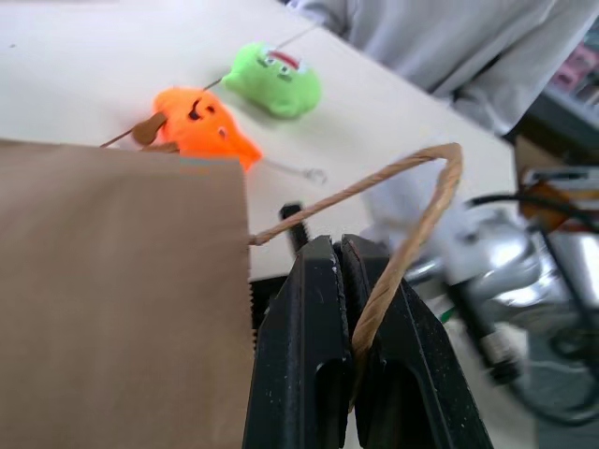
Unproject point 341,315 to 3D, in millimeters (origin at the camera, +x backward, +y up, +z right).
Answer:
(-63, -15, 7)

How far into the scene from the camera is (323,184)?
35.6 centimetres

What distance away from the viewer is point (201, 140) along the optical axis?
0.267 meters

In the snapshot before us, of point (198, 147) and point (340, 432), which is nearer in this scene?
point (340, 432)

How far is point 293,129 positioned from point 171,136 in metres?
0.156

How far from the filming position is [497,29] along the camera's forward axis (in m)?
0.606

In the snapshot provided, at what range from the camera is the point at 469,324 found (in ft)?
0.639

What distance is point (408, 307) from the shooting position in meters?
0.066

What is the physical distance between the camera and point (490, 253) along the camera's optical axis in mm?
190

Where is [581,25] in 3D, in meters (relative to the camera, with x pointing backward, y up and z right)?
(-0.568, 0.313, 0.443)

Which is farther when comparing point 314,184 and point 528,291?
point 314,184

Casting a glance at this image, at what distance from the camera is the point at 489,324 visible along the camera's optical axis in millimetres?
199

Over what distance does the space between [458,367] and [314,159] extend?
33.0 cm

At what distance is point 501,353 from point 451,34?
0.625 meters

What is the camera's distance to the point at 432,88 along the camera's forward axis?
71.5 centimetres

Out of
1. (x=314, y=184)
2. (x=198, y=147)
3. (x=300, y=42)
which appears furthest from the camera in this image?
(x=300, y=42)

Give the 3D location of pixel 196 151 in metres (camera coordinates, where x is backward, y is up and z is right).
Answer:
(-0.267, 0.054, -0.074)

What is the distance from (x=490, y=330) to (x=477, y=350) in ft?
0.043

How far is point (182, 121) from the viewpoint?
269 mm

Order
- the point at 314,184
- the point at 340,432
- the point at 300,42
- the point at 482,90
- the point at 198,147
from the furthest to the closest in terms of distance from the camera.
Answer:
the point at 482,90 > the point at 300,42 > the point at 314,184 > the point at 198,147 > the point at 340,432

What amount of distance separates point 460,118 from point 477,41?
137mm

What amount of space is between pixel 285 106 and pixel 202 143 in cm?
13.2

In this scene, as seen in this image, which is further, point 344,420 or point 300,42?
point 300,42
